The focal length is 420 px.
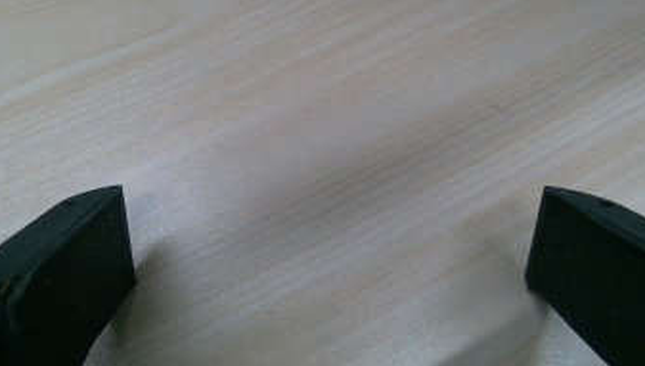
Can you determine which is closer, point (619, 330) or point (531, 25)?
point (619, 330)

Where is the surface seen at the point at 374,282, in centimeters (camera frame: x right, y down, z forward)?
(1.2, 2.4, 9.9)

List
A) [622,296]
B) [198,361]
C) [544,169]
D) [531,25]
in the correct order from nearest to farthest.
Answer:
[622,296]
[198,361]
[544,169]
[531,25]

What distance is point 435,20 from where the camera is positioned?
0.138 meters

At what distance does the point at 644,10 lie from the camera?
0.145 m

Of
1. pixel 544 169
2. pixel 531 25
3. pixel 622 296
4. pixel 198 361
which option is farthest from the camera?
pixel 531 25

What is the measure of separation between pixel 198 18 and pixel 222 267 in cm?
8.3

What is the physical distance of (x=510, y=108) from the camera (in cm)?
12.4

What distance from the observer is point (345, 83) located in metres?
0.125

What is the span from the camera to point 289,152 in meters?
0.113

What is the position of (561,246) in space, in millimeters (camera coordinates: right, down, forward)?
(44, 12, 80)

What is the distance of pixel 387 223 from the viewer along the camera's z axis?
0.106m

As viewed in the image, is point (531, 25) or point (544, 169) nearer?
point (544, 169)

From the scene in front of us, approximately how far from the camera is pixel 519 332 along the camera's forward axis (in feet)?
0.317

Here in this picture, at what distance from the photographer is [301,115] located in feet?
0.389

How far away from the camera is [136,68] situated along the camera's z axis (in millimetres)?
123

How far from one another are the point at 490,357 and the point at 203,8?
12.9cm

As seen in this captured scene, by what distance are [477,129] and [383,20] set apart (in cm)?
4.8

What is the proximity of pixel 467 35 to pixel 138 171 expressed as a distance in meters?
0.109

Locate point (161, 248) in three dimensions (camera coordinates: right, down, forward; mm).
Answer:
(-40, 16, 100)

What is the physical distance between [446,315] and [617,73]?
0.311 feet

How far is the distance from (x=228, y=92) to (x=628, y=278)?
101mm

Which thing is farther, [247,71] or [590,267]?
[247,71]
